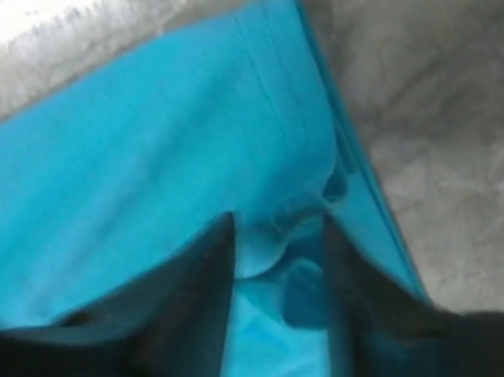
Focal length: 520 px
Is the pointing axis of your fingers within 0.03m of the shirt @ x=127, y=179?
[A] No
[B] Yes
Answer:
[A]
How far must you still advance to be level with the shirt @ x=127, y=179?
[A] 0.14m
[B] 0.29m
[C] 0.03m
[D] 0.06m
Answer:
[C]
